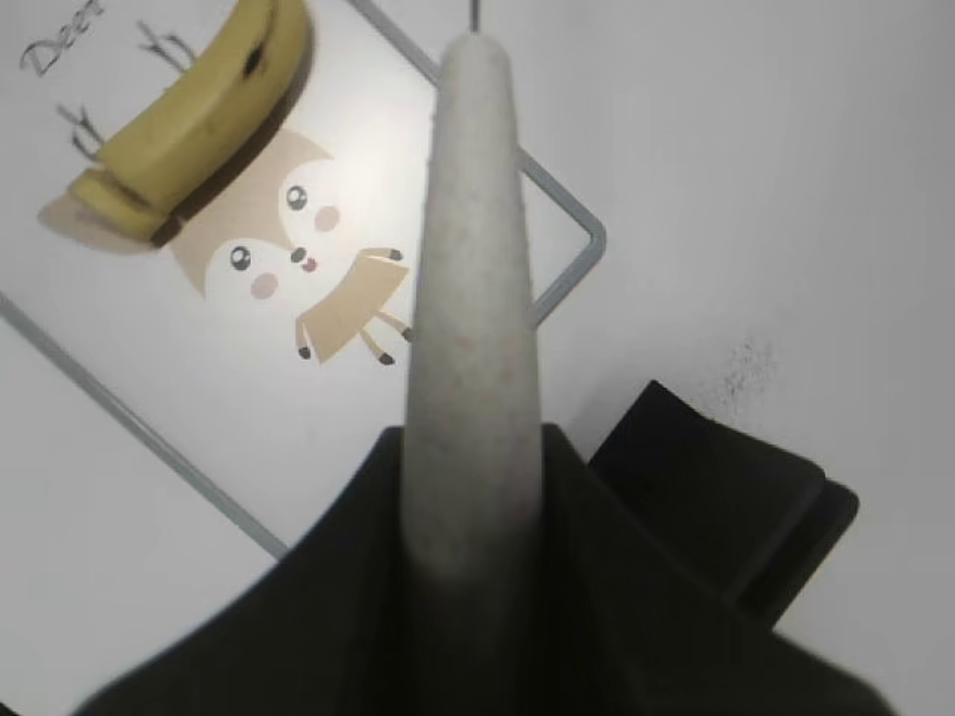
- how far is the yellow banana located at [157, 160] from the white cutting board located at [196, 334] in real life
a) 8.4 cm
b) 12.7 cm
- a
